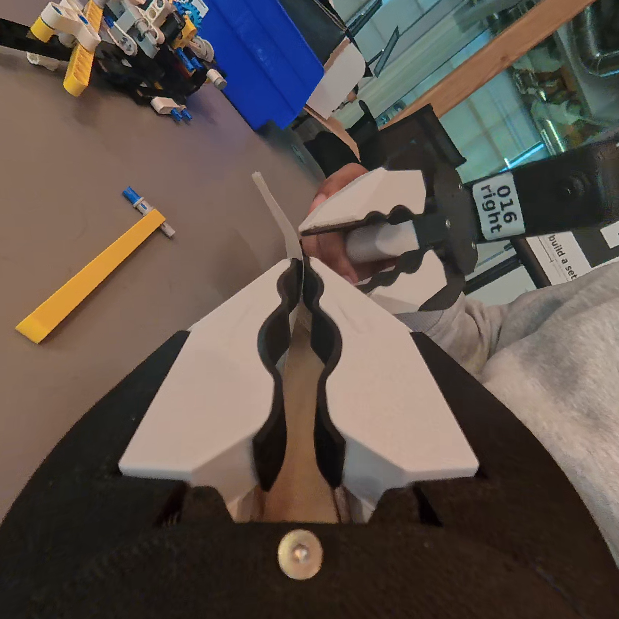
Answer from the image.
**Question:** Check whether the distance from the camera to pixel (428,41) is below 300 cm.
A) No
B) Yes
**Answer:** A

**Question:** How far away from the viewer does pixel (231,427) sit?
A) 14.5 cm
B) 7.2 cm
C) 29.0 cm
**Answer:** B

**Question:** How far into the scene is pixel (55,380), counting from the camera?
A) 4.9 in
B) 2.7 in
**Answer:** A

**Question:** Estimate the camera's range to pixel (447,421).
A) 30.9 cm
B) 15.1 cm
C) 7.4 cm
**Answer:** C

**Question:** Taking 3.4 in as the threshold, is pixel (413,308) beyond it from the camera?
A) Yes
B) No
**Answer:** A

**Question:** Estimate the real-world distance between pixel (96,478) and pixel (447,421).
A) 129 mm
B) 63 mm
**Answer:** B

